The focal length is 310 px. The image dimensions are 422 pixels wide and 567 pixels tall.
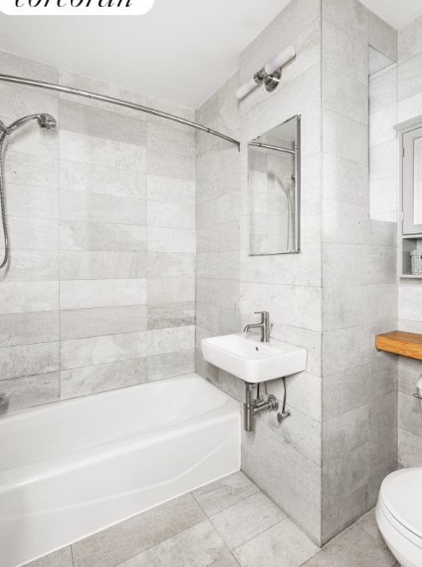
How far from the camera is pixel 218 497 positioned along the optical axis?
1.77 metres

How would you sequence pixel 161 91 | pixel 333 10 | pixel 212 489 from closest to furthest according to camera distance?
pixel 333 10 < pixel 212 489 < pixel 161 91

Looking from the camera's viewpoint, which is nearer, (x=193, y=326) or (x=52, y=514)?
(x=52, y=514)

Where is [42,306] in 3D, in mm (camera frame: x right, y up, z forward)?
(-1079, -150, 2011)

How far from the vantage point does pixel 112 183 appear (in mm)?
2226

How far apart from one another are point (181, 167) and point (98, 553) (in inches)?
95.7

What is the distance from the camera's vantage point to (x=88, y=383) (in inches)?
85.7

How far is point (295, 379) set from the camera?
156 cm

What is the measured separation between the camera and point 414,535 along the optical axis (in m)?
1.00

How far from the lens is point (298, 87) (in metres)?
1.52

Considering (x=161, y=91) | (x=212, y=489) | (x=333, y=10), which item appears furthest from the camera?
(x=161, y=91)

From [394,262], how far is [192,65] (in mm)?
1749

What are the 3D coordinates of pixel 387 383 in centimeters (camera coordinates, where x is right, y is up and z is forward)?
(97, -55, 170)

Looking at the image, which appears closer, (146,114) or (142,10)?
(142,10)

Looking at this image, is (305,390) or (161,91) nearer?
(305,390)

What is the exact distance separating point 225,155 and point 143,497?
2.16m

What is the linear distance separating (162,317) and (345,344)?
1.40m

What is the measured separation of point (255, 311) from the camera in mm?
1842

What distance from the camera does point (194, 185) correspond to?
257 cm

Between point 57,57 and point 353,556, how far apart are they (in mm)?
3139

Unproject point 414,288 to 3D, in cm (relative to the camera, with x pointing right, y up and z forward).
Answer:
(110, -3, 168)

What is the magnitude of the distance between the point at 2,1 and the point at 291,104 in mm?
1512

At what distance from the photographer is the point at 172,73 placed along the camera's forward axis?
2.12m
